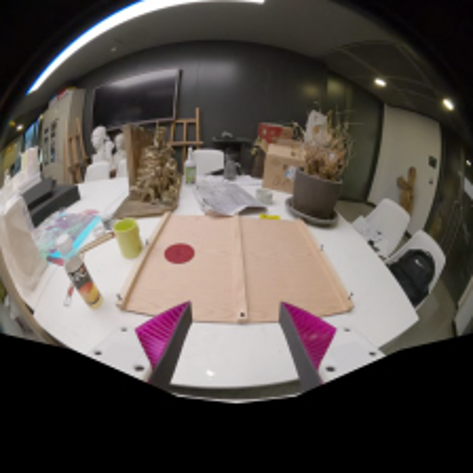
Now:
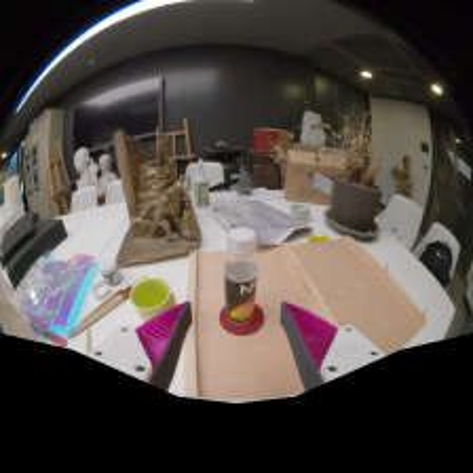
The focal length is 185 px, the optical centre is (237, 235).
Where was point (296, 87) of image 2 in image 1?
[309, 88]
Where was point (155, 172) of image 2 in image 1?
[152, 154]
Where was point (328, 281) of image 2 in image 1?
[256, 245]
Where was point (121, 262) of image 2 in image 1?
[117, 215]
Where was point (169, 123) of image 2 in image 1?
[183, 111]
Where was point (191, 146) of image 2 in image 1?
[200, 134]
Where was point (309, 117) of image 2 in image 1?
[315, 117]
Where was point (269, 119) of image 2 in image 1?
[277, 115]
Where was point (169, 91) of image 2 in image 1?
[186, 81]
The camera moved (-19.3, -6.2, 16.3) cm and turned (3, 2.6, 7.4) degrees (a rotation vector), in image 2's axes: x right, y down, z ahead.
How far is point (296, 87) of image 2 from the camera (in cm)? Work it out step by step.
In image 1: (309, 88)
Lens distortion: too large to triangulate
Depth ≈ 201.6 cm
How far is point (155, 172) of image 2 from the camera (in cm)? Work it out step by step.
In image 1: (152, 154)
Lens distortion: too large to triangulate
Depth ≈ 57.8 cm
